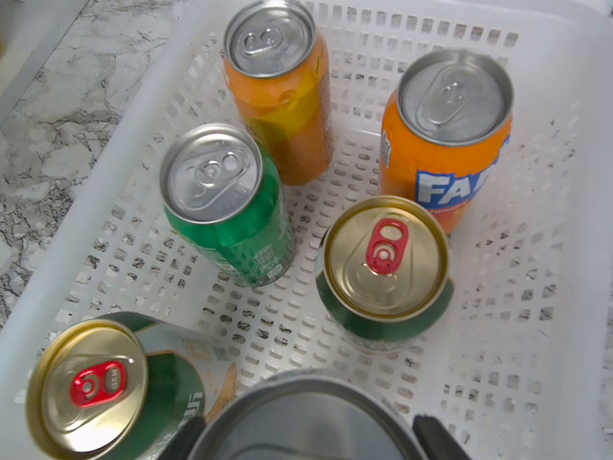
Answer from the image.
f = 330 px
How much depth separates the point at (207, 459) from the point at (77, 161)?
~26.8 centimetres

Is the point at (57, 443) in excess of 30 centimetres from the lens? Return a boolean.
False

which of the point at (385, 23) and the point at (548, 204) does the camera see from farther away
The point at (385, 23)

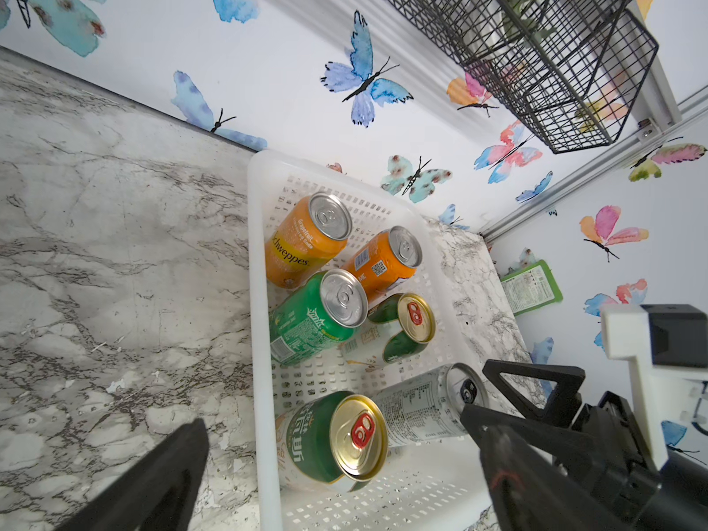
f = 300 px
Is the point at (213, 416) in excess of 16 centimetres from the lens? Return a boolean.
True

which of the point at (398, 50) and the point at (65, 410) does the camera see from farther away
The point at (398, 50)

